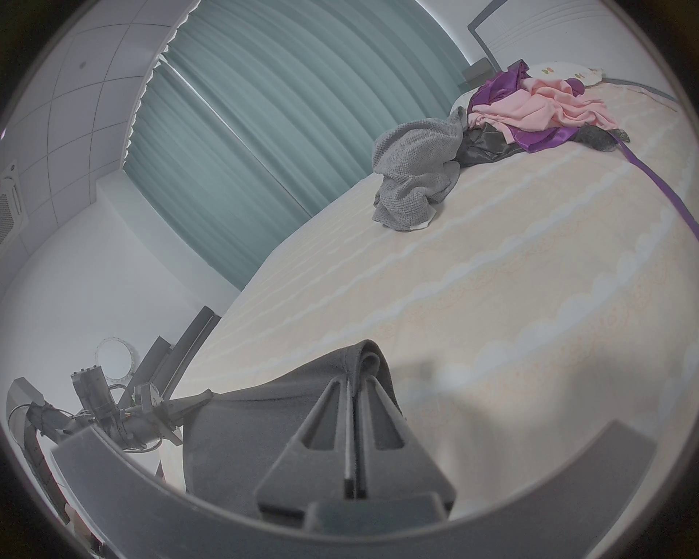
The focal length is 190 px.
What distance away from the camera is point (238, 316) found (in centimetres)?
60.9

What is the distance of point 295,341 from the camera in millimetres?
242

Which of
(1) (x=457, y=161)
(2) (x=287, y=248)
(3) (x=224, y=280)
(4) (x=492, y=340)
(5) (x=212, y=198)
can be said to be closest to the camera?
(4) (x=492, y=340)

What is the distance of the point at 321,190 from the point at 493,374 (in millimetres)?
1617

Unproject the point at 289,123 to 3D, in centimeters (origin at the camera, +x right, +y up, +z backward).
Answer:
(-44.6, 115.7, -111.9)

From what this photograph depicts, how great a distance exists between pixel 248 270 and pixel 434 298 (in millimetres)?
2424

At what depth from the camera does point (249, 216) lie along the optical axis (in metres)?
1.688

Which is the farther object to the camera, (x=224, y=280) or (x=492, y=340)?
(x=224, y=280)

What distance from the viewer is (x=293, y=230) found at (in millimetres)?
1743

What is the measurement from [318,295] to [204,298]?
246.2 centimetres

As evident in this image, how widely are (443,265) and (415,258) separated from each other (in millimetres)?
40

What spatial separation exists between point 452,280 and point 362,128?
144.2 cm

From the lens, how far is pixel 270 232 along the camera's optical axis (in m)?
1.789

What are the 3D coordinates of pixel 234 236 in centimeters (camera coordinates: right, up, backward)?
(-126.7, 48.0, -186.7)

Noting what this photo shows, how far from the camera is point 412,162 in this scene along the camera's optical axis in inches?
8.83

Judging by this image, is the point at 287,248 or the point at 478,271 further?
the point at 287,248

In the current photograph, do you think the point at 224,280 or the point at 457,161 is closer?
the point at 457,161

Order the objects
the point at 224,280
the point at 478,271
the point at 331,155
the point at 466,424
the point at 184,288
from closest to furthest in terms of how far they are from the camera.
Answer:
1. the point at 466,424
2. the point at 478,271
3. the point at 331,155
4. the point at 184,288
5. the point at 224,280

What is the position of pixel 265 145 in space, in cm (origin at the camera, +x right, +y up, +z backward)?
(-67.0, 106.8, -123.5)

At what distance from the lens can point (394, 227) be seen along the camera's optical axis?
25.7 centimetres

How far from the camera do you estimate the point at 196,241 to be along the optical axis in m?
1.951

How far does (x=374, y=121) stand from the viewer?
42.22 inches

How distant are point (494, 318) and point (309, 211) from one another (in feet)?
5.502
